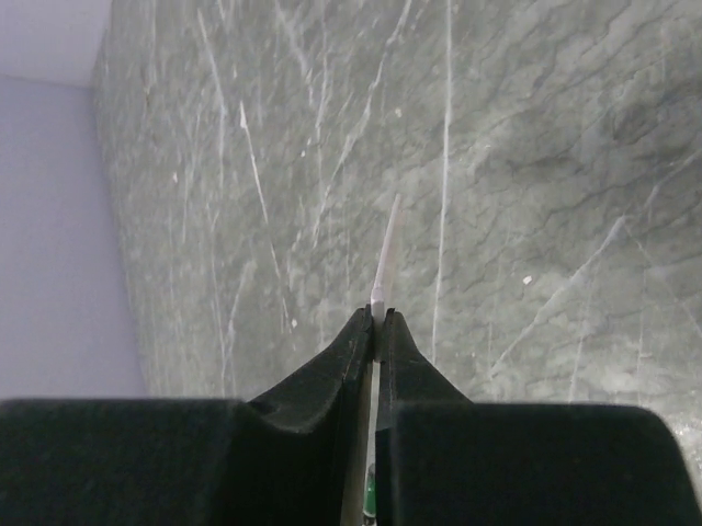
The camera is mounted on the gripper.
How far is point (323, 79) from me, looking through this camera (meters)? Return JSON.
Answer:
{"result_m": 0.287}
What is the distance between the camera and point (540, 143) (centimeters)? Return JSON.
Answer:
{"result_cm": 17.7}
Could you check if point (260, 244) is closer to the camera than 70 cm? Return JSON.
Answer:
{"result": true}
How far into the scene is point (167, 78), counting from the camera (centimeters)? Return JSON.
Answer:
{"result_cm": 50.5}
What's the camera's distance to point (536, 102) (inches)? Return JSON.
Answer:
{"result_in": 6.9}
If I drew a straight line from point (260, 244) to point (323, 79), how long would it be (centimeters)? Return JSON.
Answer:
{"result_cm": 14.4}
